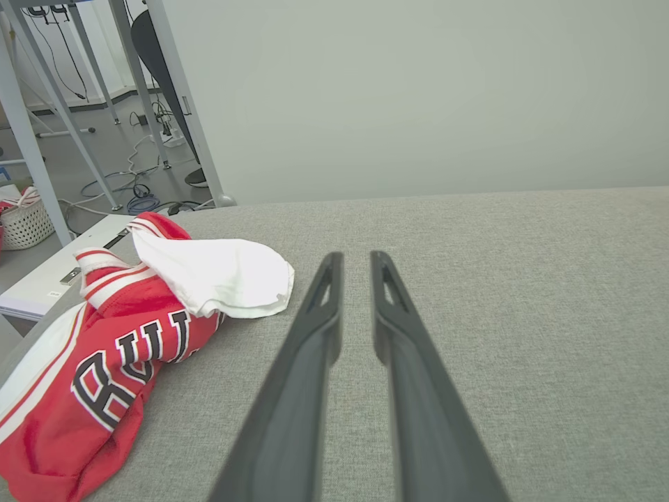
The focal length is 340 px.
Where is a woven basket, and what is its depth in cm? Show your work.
Location: (26, 223)
Edge pixels: (16, 207), (30, 247)
Size in pixels = sqrt((30 - 16)^2 + (247 - 207)^2) = 42 px
Actual size ≈ 13.9 cm
Distance = focal length * actual size / size in pixels = 340 * 13.9 / 42 = 112.5 cm
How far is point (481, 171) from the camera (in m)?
0.66
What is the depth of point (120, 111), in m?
2.52
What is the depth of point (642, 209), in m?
0.38
